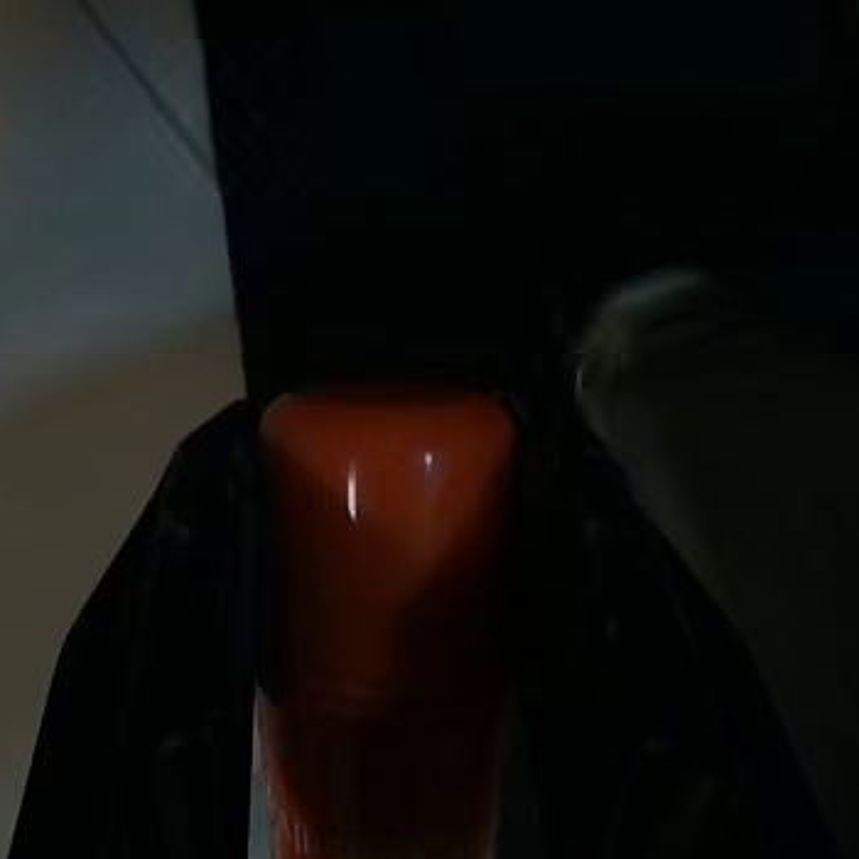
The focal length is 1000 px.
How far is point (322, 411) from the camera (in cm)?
9.7
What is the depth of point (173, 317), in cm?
66.6
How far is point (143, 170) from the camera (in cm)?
65.8
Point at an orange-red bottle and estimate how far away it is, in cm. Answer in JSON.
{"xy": [386, 705], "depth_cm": 9.1}
